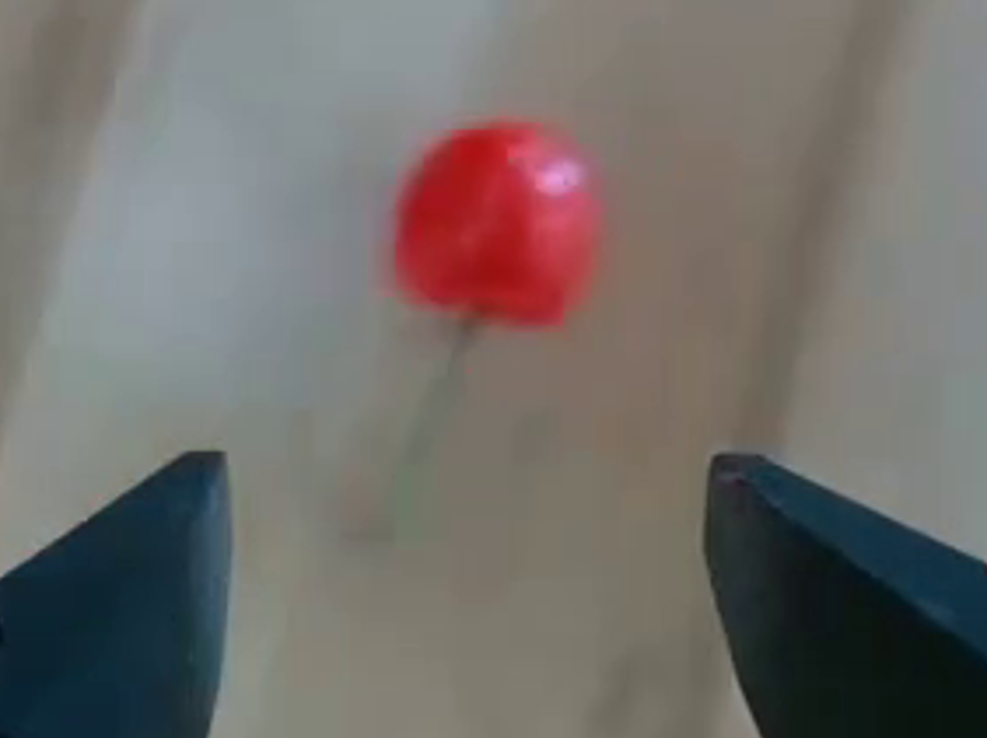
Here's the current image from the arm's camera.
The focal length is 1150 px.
What would you say the width of the small red fruit @ (502, 211) is? Use cm. Approximately 2.5 cm.
Give me the range from the camera to the small red fruit @ (502, 211). Use cm. Approximately 13.3 cm.
